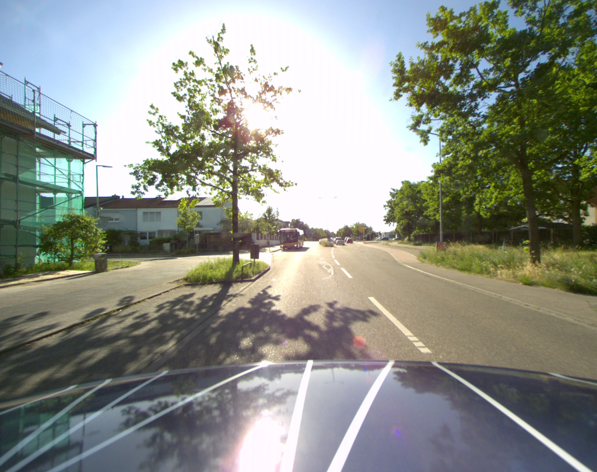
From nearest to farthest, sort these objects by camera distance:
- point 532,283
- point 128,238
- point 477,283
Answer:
point 532,283
point 477,283
point 128,238

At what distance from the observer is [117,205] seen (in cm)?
3707

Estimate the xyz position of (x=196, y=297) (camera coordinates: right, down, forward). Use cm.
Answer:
(-291, 177, 712)

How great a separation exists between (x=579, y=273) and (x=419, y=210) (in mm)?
30252

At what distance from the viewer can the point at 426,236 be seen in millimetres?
44103

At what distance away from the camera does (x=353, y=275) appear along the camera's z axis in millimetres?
10697

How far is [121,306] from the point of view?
6.10 metres

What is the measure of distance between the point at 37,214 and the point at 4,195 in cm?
146

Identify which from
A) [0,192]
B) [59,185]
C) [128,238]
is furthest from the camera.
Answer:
[128,238]

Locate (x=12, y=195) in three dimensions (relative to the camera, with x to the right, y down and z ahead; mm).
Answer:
(-13453, -1900, 12193)

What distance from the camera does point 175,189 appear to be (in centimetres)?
1040

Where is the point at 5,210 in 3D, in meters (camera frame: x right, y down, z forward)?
(-13.47, -1.16, 11.92)

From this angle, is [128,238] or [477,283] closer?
[477,283]

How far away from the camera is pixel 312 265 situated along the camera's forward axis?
49.6ft

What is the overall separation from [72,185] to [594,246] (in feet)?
109

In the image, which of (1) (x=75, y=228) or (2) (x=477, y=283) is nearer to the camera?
(2) (x=477, y=283)

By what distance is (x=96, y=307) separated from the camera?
5.99m

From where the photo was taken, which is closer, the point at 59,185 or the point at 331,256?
the point at 59,185

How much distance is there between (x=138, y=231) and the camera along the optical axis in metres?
35.7

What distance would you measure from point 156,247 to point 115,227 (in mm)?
12066

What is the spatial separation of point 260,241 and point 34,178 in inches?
1013

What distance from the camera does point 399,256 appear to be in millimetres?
21559

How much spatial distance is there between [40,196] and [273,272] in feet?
38.9
